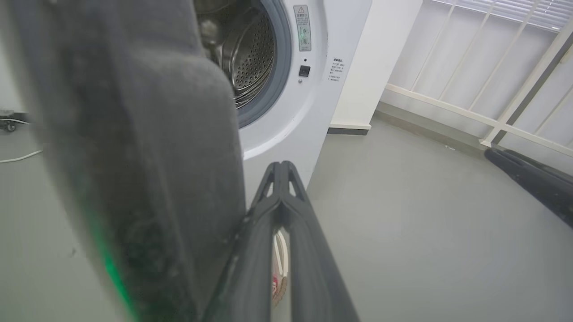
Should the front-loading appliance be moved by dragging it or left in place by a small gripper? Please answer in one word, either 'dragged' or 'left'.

Left

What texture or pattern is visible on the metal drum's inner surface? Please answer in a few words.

Many small perforations

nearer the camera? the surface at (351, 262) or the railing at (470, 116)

surface at (351, 262)

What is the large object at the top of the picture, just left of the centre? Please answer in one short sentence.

It is a white front-loading washing machine.

